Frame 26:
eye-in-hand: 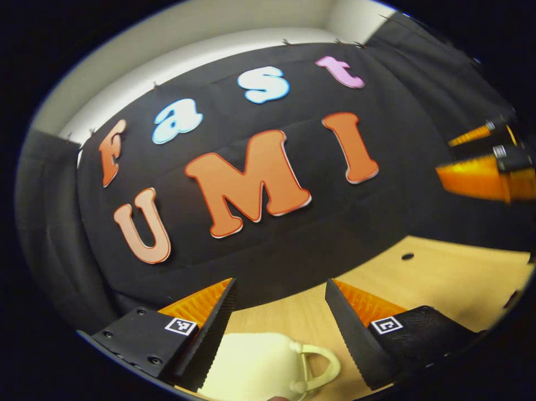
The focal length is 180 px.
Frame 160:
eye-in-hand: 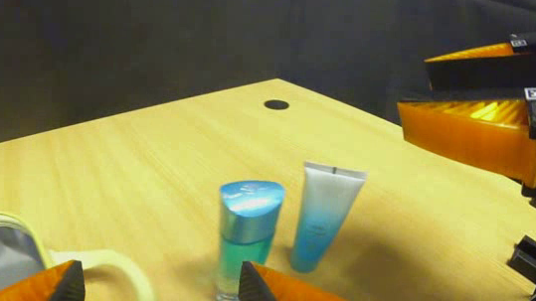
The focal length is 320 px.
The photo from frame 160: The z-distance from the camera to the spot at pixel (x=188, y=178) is 44.9 cm.
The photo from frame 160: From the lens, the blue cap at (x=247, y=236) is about 20.6 cm away.
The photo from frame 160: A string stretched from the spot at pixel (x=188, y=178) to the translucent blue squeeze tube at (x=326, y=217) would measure 24.2 cm.
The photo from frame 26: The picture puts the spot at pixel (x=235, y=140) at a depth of 63.0 cm.
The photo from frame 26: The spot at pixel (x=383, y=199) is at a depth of 65.1 cm.
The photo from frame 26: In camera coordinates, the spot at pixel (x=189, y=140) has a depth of 62.0 cm.
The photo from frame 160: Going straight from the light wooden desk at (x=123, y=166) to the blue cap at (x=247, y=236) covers 32.5 cm.
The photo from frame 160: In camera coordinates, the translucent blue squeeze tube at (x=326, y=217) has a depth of 27.6 cm.
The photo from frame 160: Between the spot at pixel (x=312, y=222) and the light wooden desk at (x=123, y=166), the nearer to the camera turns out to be the spot at pixel (x=312, y=222).
